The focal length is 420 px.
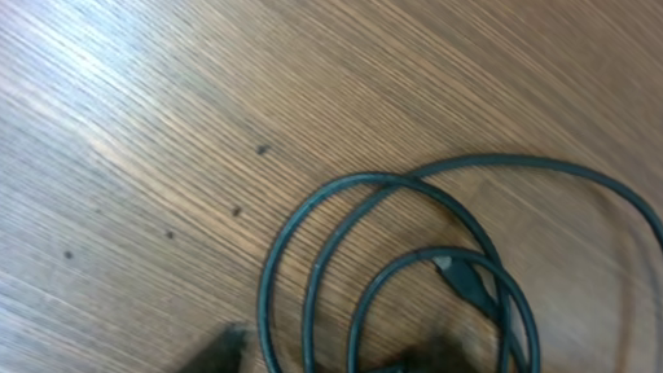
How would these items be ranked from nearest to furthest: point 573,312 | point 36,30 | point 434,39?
point 36,30 → point 434,39 → point 573,312

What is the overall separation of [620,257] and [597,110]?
0.274 feet

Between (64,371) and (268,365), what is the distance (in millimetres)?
87

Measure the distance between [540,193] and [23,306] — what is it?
0.25 metres

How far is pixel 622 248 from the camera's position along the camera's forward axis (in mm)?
232

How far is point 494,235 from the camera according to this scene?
0.22 meters

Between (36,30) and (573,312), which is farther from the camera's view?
(573,312)

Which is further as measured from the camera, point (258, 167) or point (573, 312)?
point (573, 312)

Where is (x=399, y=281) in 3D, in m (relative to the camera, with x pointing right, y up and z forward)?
(0.034, -0.047, 0.207)

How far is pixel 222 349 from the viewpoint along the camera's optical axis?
0.257 ft

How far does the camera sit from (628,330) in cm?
23.4

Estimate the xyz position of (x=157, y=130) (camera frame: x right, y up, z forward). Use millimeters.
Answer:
(-75, 24, 184)

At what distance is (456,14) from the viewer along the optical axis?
0.21m

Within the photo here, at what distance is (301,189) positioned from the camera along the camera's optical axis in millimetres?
196

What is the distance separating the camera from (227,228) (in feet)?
0.62

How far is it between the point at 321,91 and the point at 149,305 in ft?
0.41

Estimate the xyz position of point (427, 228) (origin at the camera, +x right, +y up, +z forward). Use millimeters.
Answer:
(48, -21, 209)

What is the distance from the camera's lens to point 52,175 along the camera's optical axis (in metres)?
0.18

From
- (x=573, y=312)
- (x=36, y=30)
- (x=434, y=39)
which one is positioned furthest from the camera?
(x=573, y=312)

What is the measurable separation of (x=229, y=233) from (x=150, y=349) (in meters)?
0.06

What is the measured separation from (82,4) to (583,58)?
243 millimetres

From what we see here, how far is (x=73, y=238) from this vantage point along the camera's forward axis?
17.9 cm

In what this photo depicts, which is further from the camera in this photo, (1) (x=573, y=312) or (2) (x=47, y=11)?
(1) (x=573, y=312)
